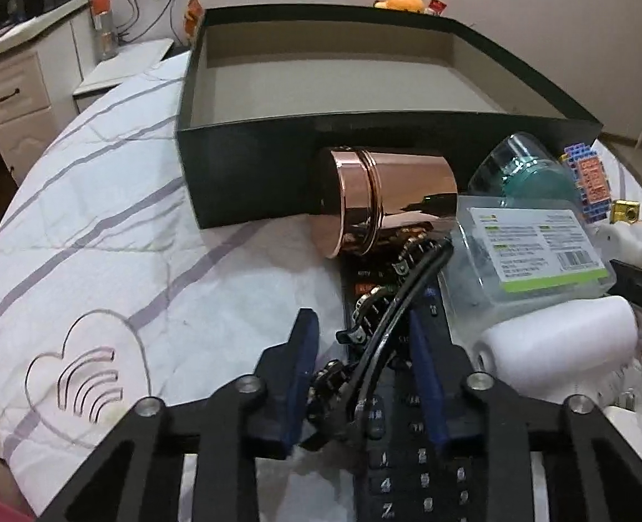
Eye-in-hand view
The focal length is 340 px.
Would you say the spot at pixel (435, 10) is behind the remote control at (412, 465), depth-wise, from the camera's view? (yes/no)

Yes.

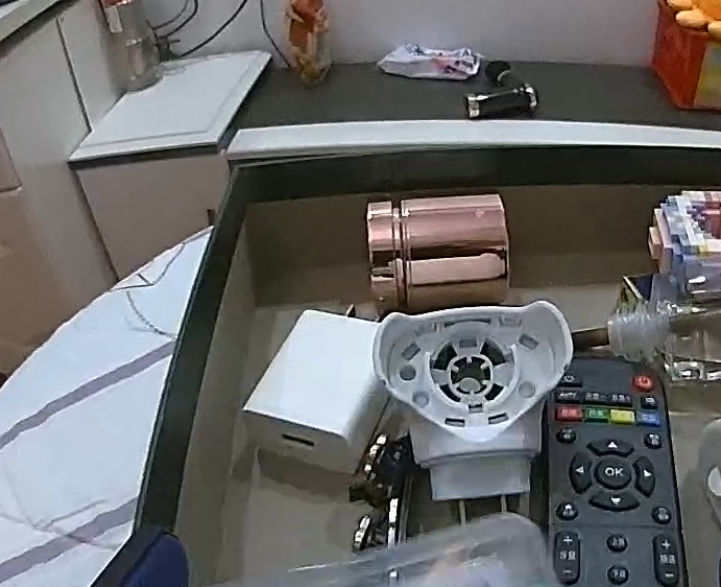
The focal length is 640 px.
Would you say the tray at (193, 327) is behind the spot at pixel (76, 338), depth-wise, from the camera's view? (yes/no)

No.

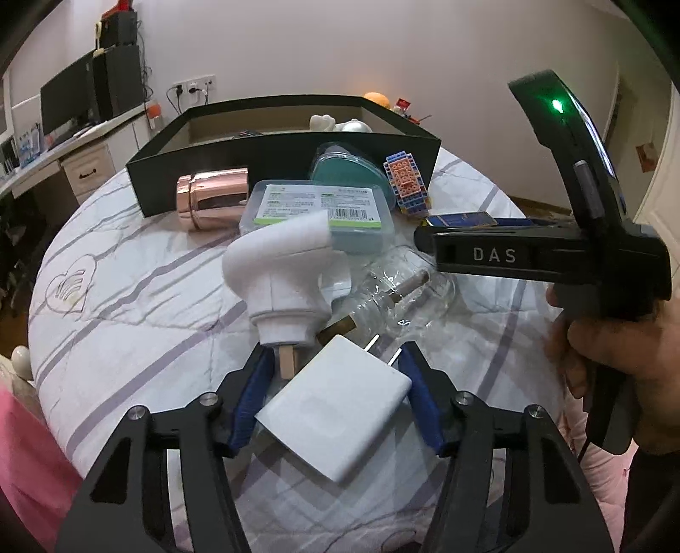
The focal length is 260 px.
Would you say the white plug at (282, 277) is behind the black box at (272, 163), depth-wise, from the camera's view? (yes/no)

No.

